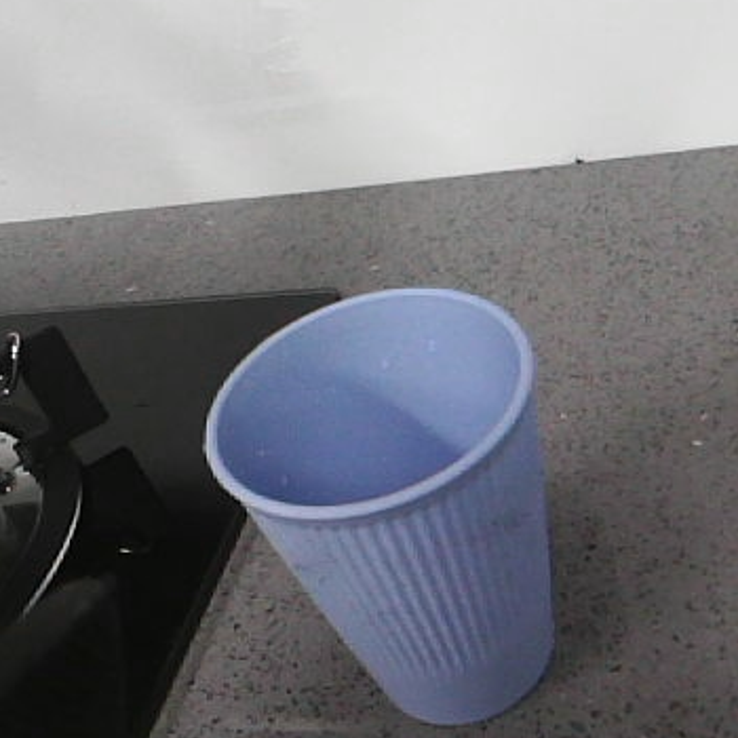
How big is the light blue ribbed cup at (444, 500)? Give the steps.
Actual size ≈ 11.3 cm
Endpoints: (303, 319), (551, 636)
Size in the image = √((551 − 303)² + (636 − 319)²) = 402 px
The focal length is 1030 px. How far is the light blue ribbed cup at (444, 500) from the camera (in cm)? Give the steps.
Depth = focal length × actual size / size in the image = 1030 × 11.3 / 402 = 29.0 cm
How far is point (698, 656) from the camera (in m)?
0.296
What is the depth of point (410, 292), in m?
0.279
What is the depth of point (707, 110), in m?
0.495
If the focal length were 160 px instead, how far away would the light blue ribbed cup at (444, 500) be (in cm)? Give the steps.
Depth = focal length × actual size / size in the image = 160 × 11.3 / 402 = 4.5 cm
